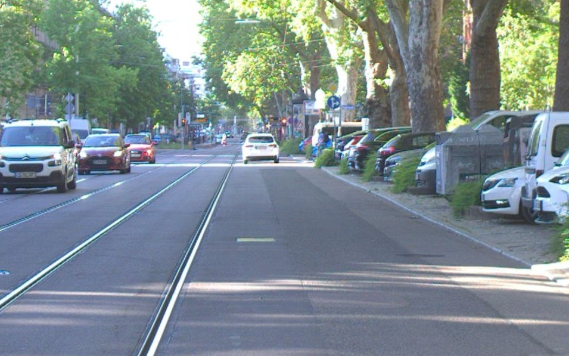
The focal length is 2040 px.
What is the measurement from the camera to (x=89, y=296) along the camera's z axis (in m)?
18.6

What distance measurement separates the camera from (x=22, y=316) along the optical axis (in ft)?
54.5

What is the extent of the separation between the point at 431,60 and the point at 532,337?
47.6m

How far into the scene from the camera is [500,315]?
1717 centimetres

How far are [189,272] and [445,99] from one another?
4131 centimetres

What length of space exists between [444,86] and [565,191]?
1436 inches

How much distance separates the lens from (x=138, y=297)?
18468 millimetres

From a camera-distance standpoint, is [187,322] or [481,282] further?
[481,282]

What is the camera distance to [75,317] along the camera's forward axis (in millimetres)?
16668

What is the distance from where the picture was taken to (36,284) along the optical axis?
20.1 metres

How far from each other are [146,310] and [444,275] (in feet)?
18.1

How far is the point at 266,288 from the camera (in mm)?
19432

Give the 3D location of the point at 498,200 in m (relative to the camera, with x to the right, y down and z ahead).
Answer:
(3.47, 0.35, 33.16)

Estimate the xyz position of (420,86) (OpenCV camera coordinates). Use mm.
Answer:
(5029, -3327, 75226)

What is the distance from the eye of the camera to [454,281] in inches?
831

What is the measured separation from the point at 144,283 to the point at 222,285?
810 millimetres

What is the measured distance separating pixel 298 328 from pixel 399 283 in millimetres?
5128

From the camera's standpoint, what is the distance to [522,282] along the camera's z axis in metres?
21.2

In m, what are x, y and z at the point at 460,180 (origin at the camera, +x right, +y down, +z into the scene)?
(3.49, 0.06, 40.53)
